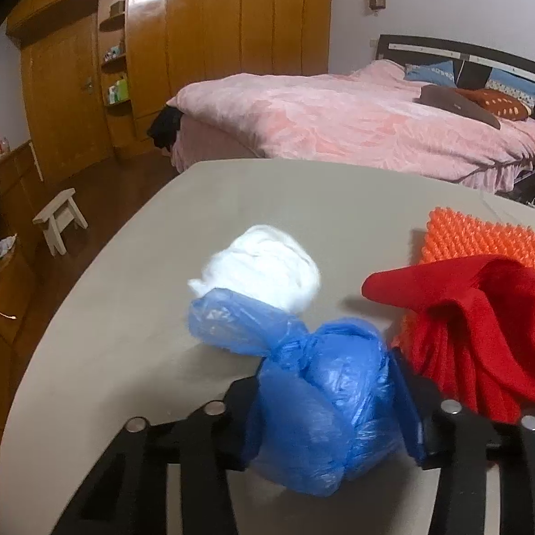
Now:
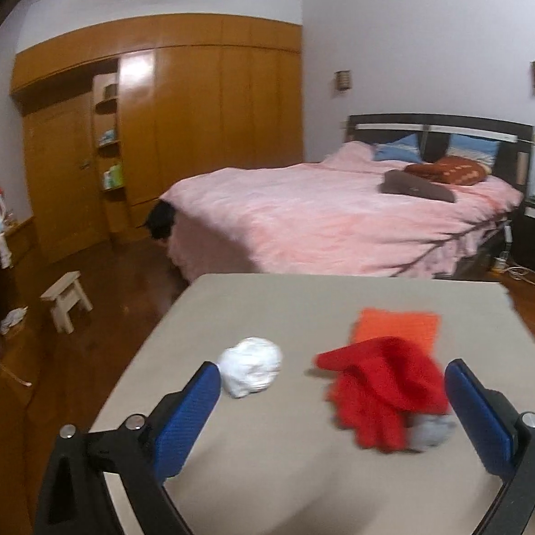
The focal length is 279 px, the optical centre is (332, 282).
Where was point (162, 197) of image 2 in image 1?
[168, 103]
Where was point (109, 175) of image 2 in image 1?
[114, 90]
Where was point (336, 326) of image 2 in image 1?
[389, 230]
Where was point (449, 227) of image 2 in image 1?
[494, 153]
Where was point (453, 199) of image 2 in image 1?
[499, 127]
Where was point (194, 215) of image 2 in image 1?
[199, 111]
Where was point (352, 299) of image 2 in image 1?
[406, 198]
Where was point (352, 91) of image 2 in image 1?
[386, 11]
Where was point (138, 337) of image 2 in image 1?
hidden
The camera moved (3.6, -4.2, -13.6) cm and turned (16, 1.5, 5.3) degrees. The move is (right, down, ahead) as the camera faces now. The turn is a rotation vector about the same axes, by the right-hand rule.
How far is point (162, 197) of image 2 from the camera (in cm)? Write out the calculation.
Same point in image 1: (168, 103)
Lens distortion: too large to triangulate
Depth by eye ≈ 149.3 cm
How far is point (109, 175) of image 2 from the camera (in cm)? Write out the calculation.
Same point in image 1: (114, 90)
Lens distortion: too large to triangulate
Depth by eye ≈ 200.4 cm
